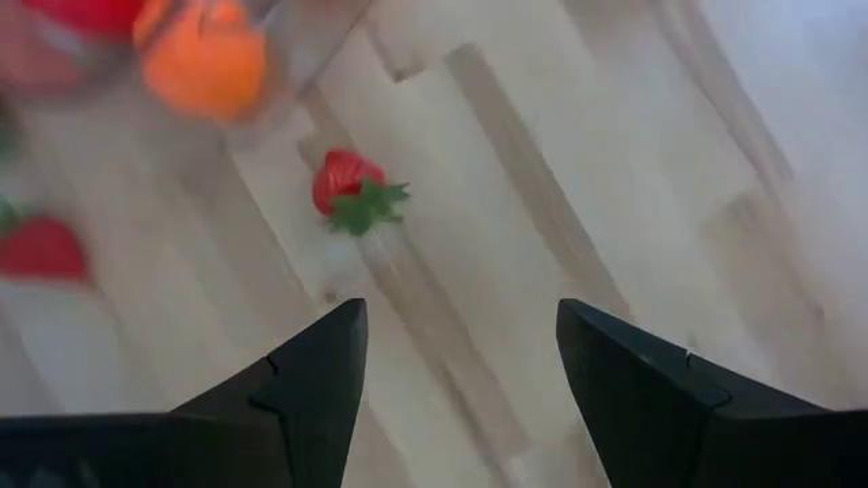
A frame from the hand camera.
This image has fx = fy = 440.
For a two-finger grasp, how wide is the strawberry at pixel (357,198)? Answer: about 1.2 in
How far back from the lens is the strawberry at pixel (357,198)? Answer: about 7.4 in
What's the physical length of the strawberry at pixel (357,198)? Answer: about 1.8 in
